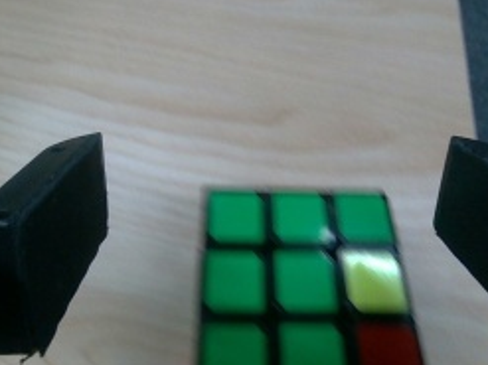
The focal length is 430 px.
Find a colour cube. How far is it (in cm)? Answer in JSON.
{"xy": [307, 316], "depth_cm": 10.8}
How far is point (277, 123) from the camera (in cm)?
21.5
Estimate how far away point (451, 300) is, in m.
0.168
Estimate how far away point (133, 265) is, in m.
0.172
